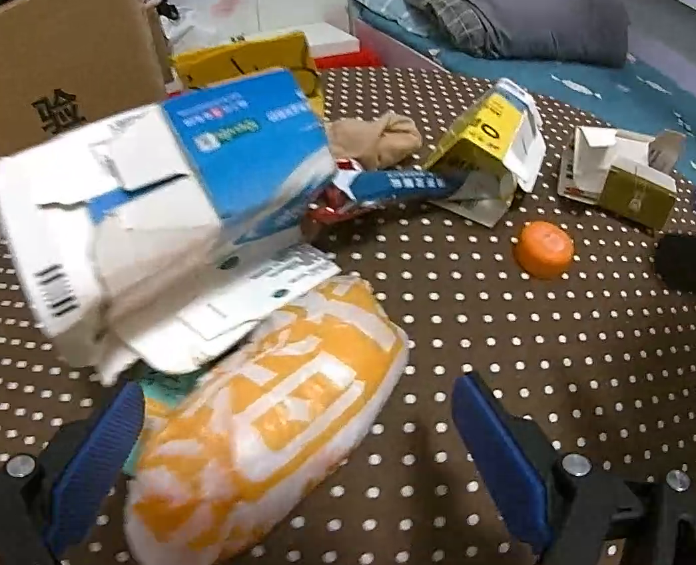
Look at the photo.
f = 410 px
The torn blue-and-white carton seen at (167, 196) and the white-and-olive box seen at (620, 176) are 0.232 m apart.
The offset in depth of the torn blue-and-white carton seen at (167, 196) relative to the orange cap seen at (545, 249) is -0.073 m.
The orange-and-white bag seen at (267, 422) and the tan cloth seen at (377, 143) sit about 0.164 m from each other.
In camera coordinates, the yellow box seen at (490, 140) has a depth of 0.179 m.
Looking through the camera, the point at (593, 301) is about 0.175 m away.
